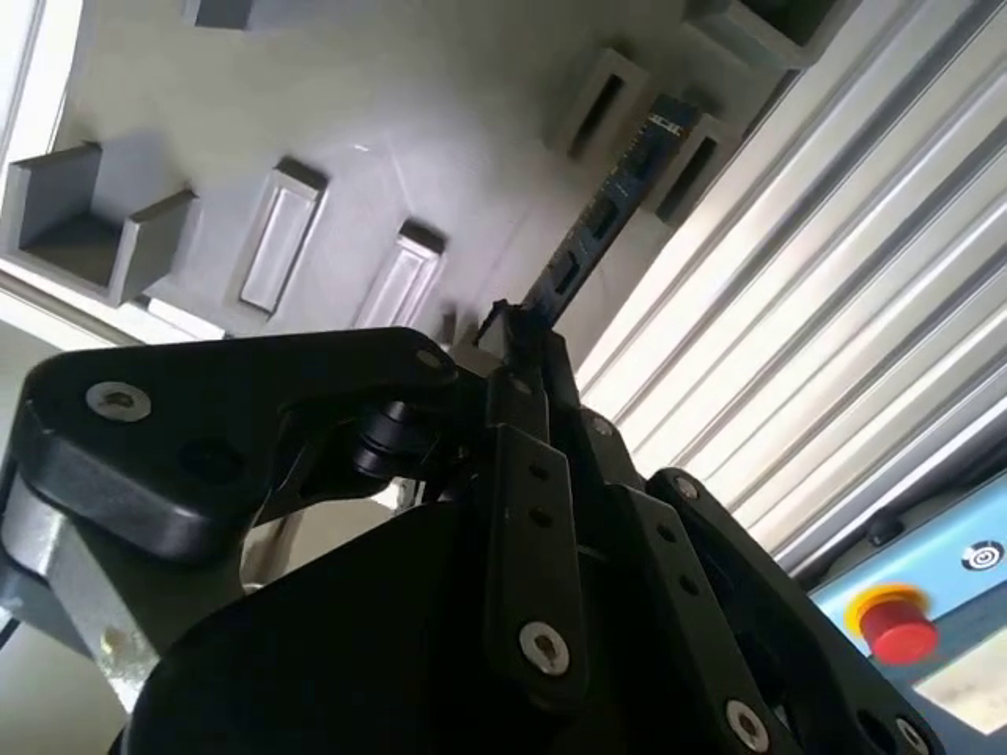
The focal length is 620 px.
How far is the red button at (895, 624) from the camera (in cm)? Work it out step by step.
True size ≈ 2.8 cm
Opposite edges: (884, 603), (915, 661)
Apparent size = √((915 - 884)² + (661 - 603)²) = 66 px
Distance from the camera = focal length × true size / apparent size = 620 × 2.8 / 66 = 26.3 cm
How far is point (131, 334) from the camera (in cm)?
25.9
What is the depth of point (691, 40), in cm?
20.1
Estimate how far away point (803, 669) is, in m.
0.09
